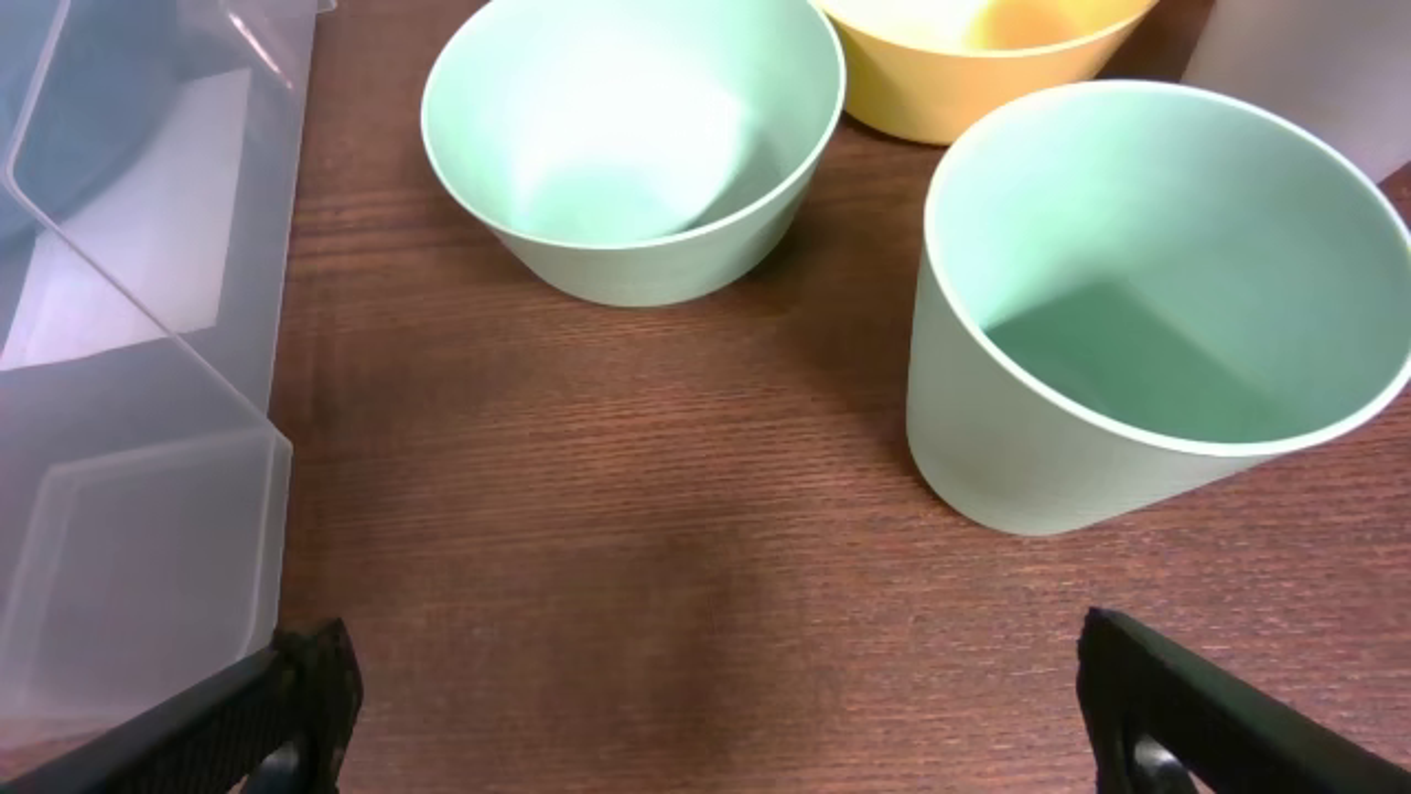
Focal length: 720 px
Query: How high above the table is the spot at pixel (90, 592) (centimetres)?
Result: 4.5cm.
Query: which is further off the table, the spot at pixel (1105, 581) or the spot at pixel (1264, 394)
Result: The spot at pixel (1264, 394).
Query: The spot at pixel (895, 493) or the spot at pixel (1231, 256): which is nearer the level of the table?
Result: The spot at pixel (895, 493).
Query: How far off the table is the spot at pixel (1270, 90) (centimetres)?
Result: 4.7cm.
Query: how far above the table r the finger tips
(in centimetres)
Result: 8.5cm.
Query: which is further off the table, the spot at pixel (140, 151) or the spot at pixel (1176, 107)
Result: The spot at pixel (1176, 107).
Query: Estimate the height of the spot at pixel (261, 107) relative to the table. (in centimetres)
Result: 1.8cm.
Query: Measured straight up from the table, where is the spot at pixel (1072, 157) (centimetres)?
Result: 7.0cm.
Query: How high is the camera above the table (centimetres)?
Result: 18.5cm.
